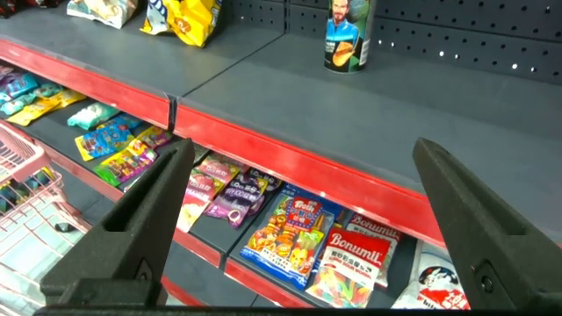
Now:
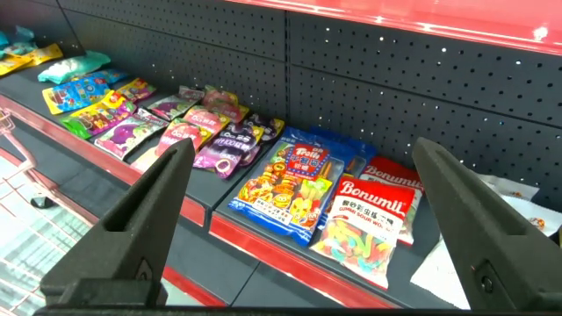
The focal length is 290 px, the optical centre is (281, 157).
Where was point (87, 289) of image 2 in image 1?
on the gripper
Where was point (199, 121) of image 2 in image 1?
[213, 172]
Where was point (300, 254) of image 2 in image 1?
[297, 294]
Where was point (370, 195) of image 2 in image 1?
[353, 246]
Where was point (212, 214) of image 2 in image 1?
[227, 259]
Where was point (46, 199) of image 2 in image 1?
[69, 225]
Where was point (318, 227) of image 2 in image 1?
[312, 271]
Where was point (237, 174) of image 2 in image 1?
[246, 222]
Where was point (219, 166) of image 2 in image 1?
[231, 215]
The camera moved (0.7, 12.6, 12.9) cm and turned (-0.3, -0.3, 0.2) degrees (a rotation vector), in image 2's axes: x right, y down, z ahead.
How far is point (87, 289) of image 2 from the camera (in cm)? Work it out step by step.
Same point in image 1: it moves with the camera, so can't triangulate
Estimated depth: about 6.2 cm
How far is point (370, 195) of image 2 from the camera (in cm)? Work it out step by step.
Same point in image 1: (353, 246)
Lens distortion: small
Corrected for the turn = (353, 246) rotated by (0.3, 0.3, -0.2) degrees = (355, 244)
Disparity in y = 244 - 195 = 49 px
Pixels from centre = 244 - 157 = 87 px
Depth = (focal length * move down - pixels from centre * move ahead) / disparity = (290 * 12.6 - 87 * 12.9) / 49 = (3654 - 1122.3) / 49 = 2531.7 / 49 = 51.7 cm
